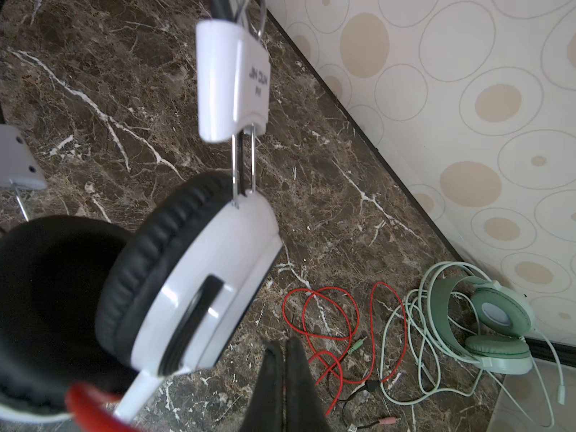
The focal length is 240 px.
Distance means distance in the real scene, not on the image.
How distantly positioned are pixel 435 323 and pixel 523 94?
0.385 m

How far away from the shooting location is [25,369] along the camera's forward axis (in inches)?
3.64

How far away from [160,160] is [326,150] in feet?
1.039

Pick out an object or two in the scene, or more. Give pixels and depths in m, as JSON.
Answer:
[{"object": "mint green headphones", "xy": [493, 328], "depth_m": 0.525}]

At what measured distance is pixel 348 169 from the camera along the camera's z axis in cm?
52.0

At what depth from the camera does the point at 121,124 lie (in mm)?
382

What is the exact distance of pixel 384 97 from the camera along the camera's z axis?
0.507 metres

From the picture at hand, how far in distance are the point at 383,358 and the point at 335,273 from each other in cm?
16.6

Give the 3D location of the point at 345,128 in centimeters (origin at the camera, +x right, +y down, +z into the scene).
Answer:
(12.9, -18.4, 54.1)

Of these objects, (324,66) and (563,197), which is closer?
(563,197)

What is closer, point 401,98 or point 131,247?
point 131,247

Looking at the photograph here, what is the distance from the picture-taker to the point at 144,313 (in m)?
0.086

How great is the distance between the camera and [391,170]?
1.897ft

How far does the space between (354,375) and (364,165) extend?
1.263 feet

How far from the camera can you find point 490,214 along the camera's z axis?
1.649 feet

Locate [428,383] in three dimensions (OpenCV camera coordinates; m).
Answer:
(0.273, 0.304, 0.479)

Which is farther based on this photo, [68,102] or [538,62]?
[68,102]

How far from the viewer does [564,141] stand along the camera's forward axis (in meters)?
0.363
